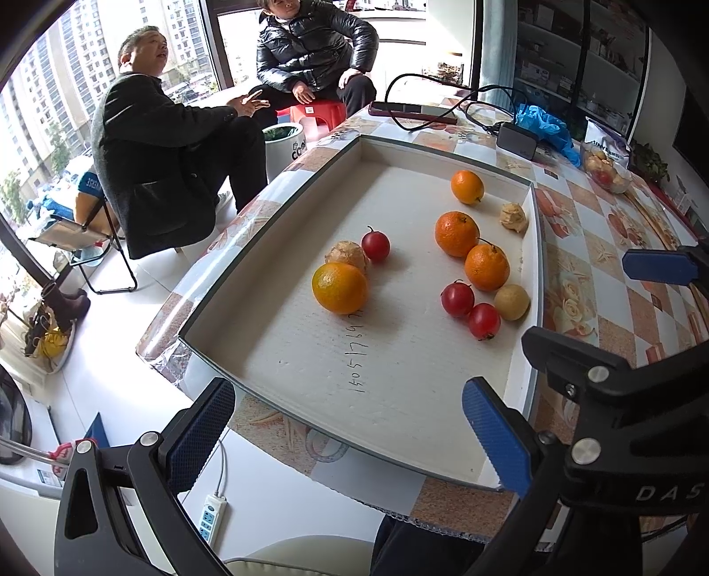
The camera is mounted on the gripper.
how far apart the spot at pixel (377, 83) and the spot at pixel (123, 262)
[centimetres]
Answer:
It's about 189.4 cm.
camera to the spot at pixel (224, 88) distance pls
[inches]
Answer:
About 53.4 in from the camera.
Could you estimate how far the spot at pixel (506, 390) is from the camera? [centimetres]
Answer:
The spot at pixel (506, 390) sits about 15.0 cm away.
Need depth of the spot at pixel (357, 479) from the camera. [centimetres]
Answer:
13.2 cm, roughly.
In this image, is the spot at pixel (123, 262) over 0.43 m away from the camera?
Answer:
Yes.
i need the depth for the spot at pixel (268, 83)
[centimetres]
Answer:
100.4 cm, roughly.
